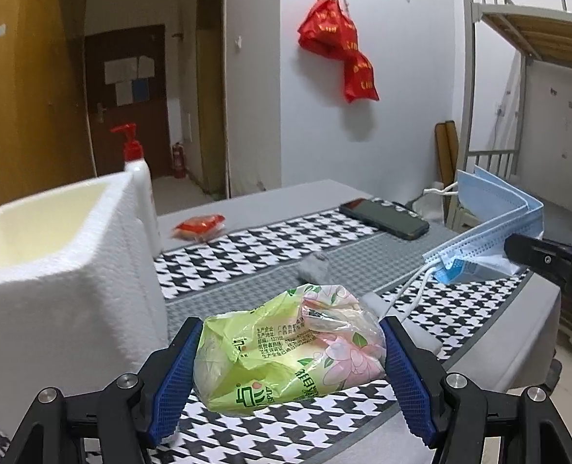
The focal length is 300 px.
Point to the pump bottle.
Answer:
(140, 195)

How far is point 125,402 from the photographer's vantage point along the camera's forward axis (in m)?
0.062

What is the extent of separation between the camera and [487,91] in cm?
174.6

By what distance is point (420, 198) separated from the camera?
194.4 cm

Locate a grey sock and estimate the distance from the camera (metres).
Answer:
(313, 269), 0.344 metres

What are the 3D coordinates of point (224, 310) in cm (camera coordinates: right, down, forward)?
(-6.9, 8.7, 32.0)

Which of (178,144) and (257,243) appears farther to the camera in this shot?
(178,144)

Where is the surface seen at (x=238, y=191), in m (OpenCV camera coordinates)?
(-0.346, -0.292, 2.151)

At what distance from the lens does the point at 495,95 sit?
169.0 cm

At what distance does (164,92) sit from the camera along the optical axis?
328.9 cm

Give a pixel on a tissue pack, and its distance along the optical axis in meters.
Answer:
(289, 348), 0.098 meters

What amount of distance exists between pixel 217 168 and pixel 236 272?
2614 mm

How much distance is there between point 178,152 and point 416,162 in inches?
111.03

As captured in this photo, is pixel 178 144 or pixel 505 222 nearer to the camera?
pixel 505 222

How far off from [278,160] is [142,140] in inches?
106.35

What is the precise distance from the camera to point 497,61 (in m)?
1.562

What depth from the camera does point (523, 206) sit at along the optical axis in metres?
0.158

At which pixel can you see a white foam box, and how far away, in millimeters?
[45,273], 97 millimeters

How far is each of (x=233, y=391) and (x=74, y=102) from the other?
10.553 ft

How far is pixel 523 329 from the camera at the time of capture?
25.7cm
